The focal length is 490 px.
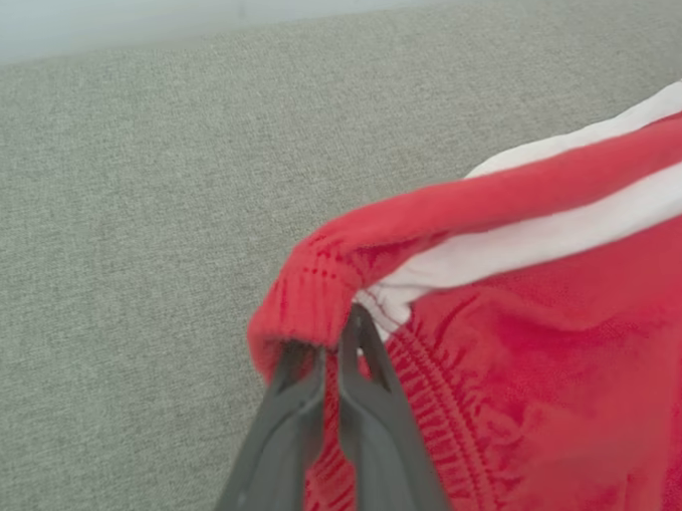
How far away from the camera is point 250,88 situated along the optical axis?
24.7cm

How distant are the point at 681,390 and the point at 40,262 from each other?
241 millimetres

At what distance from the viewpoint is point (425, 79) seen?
10.32 inches

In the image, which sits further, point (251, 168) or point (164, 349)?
point (251, 168)

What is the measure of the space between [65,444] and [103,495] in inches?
0.83

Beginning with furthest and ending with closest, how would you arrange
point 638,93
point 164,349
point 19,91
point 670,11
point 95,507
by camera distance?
1. point 670,11
2. point 638,93
3. point 19,91
4. point 164,349
5. point 95,507

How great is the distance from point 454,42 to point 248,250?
184 millimetres

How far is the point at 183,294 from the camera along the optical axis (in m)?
0.18

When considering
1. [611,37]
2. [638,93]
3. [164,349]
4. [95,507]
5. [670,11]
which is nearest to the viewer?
[95,507]

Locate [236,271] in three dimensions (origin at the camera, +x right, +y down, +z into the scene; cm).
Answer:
(-4.0, 0.6, 18.7)

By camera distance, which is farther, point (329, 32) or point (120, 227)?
point (329, 32)

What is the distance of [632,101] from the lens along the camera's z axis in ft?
0.88

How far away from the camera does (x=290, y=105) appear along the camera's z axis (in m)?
0.24

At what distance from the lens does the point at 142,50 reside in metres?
0.26

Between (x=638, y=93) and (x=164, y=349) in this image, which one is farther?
(x=638, y=93)

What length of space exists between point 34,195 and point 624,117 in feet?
0.90

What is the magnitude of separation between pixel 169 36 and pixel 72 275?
0.857 feet

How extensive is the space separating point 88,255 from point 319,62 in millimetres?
156

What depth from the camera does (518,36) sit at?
296 mm

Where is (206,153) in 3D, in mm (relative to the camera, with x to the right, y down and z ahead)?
(-60, -46, 218)

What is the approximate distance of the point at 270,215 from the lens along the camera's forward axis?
0.20 meters

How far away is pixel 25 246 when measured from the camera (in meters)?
0.19

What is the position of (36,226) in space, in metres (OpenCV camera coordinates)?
(-0.121, -0.012, 0.191)
